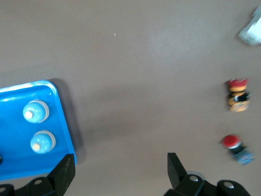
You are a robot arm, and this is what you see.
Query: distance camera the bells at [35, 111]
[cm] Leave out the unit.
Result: 41
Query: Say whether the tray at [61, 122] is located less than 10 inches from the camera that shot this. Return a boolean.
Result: False
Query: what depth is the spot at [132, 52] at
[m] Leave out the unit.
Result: 0.40
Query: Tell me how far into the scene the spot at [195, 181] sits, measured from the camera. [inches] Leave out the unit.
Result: 4
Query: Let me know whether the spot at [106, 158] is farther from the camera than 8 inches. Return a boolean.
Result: True
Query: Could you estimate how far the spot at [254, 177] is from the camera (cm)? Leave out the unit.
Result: 45
